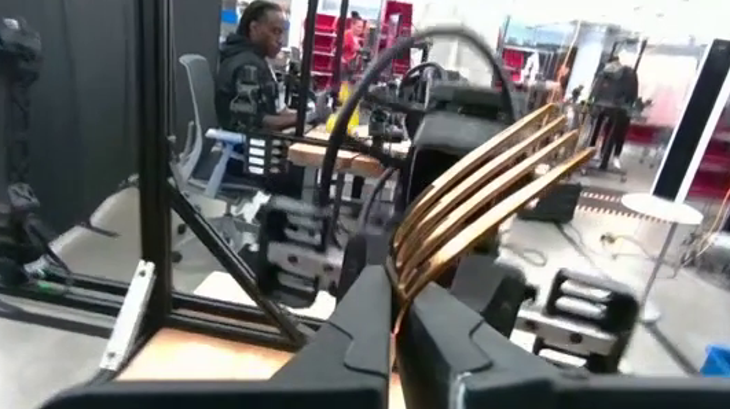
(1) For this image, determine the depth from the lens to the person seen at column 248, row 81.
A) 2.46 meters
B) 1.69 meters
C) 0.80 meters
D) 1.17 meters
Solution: A
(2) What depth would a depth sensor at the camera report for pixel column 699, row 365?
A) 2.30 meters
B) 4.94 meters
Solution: A
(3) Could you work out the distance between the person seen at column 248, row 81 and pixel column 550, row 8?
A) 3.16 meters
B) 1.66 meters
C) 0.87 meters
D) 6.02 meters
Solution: A
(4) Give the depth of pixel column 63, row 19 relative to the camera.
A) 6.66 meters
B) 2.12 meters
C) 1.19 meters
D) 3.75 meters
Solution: B
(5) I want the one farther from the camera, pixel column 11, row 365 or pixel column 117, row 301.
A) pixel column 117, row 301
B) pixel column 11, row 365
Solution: B
